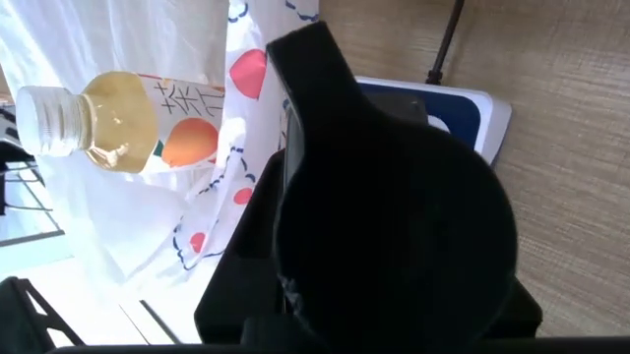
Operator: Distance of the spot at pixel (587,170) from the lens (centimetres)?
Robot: About 17.2 cm from the camera.
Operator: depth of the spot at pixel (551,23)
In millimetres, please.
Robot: About 178 mm from the camera.
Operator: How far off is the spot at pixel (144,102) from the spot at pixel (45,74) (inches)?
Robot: I'd say 4.1 in.
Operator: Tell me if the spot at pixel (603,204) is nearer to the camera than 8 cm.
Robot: no
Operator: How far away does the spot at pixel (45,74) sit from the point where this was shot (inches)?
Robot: It's roughly 9.3 in from the lens.
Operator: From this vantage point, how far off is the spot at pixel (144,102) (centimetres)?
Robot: Roughly 19.7 cm from the viewpoint.
